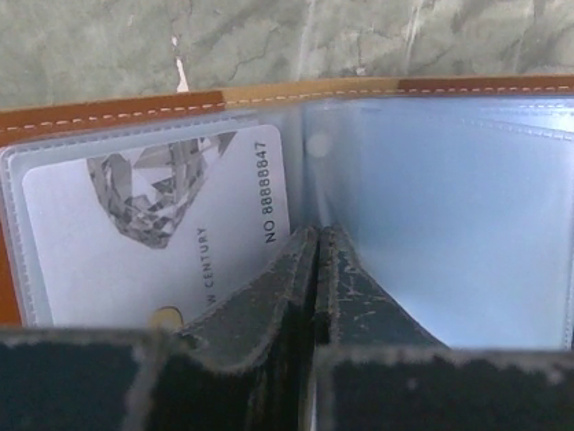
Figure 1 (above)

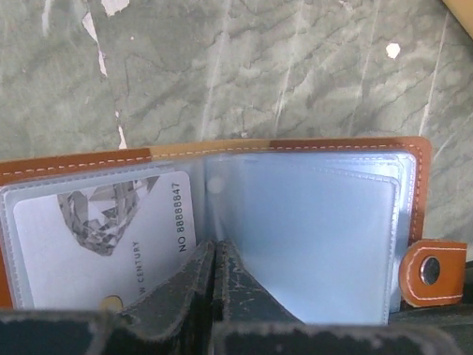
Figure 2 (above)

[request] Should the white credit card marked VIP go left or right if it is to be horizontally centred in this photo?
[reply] right
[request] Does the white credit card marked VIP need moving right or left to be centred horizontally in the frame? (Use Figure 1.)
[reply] right
